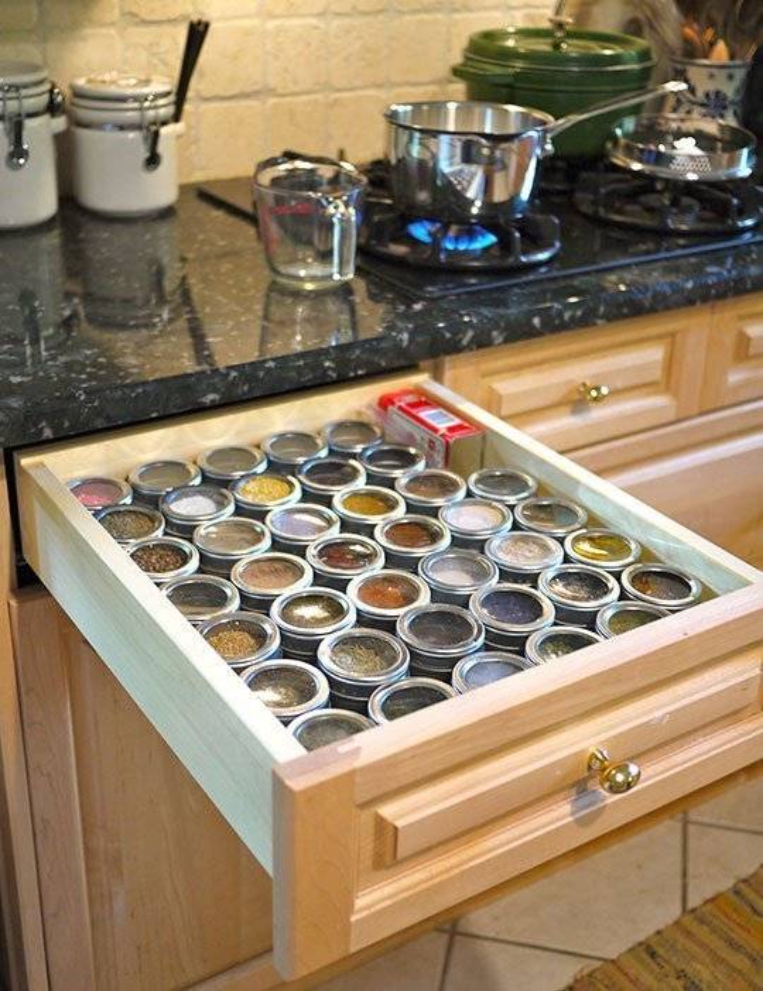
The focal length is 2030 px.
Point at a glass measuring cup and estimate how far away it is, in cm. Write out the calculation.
Location: (308, 219)
Opposite edges: (300, 157), (318, 288)
Apparent size = √((318 − 300)² + (288 − 157)²) = 132 px
Actual size ≈ 13.2 cm
Distance = focal length × actual size / apparent size = 2030 × 13.2 / 132 = 203.0 cm
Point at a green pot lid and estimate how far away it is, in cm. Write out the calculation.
Location: (553, 55)
Opposite edges: (466, 45), (650, 51)
Apparent size = √((650 − 466)² + (51 − 45)²) = 184 px
Actual size ≈ 21.4 cm
Distance = focal length × actual size / apparent size = 2030 × 21.4 / 184 = 236.1 cm
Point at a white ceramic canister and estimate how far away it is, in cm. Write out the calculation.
Location: (125, 144)
Opposite edges: (119, 74), (130, 215)
Apparent size = √((130 − 119)² + (215 − 74)²) = 141 px
Actual size ≈ 15.4 cm
Distance = focal length × actual size / apparent size = 2030 × 15.4 / 141 = 221.7 cm
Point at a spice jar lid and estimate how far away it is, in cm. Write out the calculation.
Location: (441, 630)
Opposite edges: (397, 626), (483, 634)
Apparent size = √((483 − 397)² + (634 − 626)²) = 86 px
Actual size ≈ 7.0 cm
Distance = focal length × actual size / apparent size = 2030 × 7.0 / 86 = 165.2 cm
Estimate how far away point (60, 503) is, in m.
1.678
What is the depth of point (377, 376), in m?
1.951
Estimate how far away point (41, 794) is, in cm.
188.1
